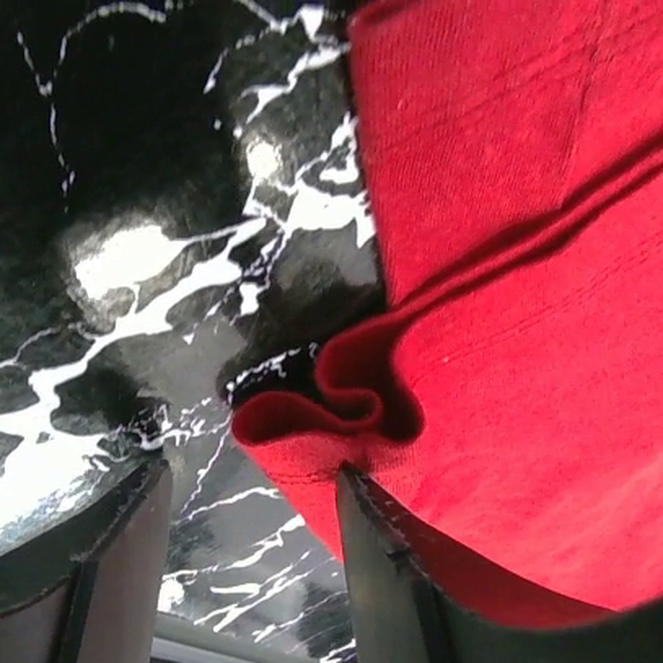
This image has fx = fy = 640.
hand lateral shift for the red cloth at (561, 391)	Right 8.6 cm.
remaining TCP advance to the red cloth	3.5 cm.
